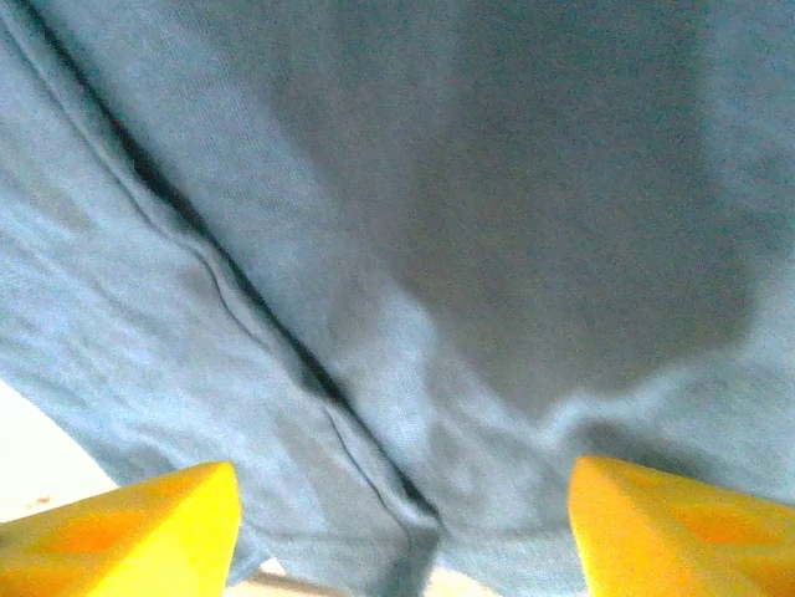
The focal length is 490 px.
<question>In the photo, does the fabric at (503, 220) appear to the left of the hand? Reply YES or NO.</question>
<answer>NO</answer>
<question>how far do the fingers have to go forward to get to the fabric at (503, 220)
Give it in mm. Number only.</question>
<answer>6</answer>
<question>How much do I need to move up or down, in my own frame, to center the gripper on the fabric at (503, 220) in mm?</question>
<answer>up: 50</answer>
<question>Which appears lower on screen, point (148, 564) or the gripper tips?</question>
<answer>point (148, 564)</answer>
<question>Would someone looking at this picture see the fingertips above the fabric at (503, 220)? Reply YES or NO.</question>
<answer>NO</answer>
